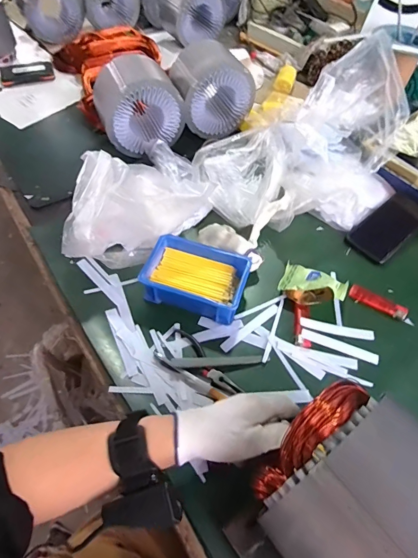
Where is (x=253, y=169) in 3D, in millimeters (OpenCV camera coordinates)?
(86, -214, 711)

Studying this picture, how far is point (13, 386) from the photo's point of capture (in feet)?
4.11

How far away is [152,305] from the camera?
55.5cm

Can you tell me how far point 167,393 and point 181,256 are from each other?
20.5 cm

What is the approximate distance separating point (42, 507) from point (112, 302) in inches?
10.89

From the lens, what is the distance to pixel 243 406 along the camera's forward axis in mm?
370

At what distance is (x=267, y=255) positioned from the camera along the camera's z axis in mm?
617

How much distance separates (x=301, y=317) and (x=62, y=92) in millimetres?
825

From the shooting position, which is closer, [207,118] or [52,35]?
[207,118]

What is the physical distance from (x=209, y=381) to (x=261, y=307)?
0.14 meters

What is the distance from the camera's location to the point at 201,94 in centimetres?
72.2

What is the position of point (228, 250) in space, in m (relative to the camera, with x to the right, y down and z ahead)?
(0.030, -0.044, 0.563)

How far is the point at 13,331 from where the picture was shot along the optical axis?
4.580 ft

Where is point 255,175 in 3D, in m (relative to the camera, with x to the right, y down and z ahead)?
(0.091, -0.204, 0.713)

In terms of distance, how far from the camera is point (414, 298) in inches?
22.83

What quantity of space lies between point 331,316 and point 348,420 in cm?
28.1

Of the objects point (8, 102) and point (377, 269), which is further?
point (8, 102)

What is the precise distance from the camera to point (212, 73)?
27.56 inches

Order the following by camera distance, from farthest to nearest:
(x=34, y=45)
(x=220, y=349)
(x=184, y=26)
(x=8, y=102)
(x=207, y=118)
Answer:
1. (x=34, y=45)
2. (x=184, y=26)
3. (x=8, y=102)
4. (x=207, y=118)
5. (x=220, y=349)

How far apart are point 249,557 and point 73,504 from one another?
179 mm

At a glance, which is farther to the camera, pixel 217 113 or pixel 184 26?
pixel 184 26

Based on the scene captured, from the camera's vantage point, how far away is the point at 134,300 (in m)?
0.56

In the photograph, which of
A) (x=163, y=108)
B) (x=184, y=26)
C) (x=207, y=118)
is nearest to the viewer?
(x=163, y=108)
